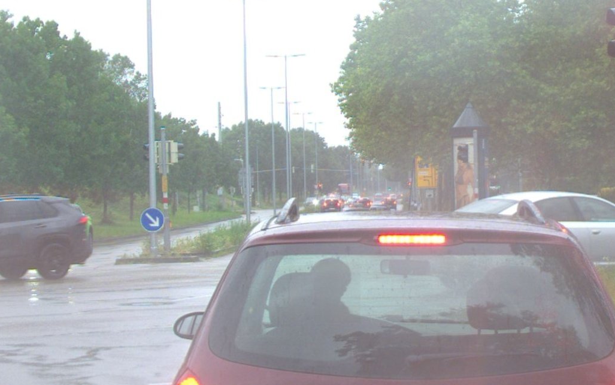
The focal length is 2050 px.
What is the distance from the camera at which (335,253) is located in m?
6.29

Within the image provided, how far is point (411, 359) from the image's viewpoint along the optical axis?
6.09 metres

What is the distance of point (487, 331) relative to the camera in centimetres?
609

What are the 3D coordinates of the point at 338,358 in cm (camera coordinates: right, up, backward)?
(9, -49, -614)

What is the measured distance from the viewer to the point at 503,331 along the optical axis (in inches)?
241

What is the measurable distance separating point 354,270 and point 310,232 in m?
0.18

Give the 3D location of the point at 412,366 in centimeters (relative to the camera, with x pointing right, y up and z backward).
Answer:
(31, -51, -607)

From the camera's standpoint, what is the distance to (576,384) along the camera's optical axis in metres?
6.04

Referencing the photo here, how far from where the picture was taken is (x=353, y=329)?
6.11 metres

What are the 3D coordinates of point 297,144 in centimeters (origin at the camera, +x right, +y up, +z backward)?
(-3, 14, -622)

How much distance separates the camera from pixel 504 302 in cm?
617

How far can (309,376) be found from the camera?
6.08 metres

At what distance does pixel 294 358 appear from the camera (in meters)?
6.16

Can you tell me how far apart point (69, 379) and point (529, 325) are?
1.39m
